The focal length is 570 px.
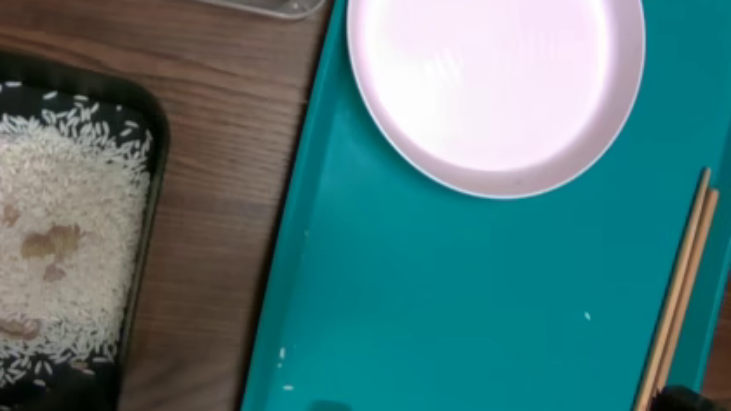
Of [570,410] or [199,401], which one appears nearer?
[199,401]

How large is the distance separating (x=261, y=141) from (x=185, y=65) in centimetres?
5.6

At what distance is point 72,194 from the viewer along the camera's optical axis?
285mm

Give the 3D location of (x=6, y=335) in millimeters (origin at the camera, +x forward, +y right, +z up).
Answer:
(283, -178, -64)

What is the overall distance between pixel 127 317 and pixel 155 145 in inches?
3.56

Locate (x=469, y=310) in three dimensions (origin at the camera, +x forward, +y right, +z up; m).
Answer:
(0.347, 0.064, -0.065)

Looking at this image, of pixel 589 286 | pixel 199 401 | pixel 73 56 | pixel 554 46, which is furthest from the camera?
pixel 589 286

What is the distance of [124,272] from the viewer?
294 mm

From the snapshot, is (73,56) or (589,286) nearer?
(73,56)

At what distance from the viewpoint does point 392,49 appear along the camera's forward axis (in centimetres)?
31.8

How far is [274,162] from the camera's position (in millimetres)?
314

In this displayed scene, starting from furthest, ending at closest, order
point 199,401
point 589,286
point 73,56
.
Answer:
point 589,286
point 199,401
point 73,56

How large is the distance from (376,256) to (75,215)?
160 mm

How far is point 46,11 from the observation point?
0.924 feet

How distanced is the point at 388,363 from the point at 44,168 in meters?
0.21

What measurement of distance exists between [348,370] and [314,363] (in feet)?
0.07

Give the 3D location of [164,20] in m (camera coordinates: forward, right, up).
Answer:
(0.295, -0.104, 0.096)

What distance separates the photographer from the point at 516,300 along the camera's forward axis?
0.35 metres

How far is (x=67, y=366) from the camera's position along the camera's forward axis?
29.2cm

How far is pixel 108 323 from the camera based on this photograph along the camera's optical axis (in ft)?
0.97

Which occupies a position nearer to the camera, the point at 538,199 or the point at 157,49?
the point at 157,49

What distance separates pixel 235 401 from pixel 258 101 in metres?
0.17

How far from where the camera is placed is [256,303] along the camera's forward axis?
1.039ft
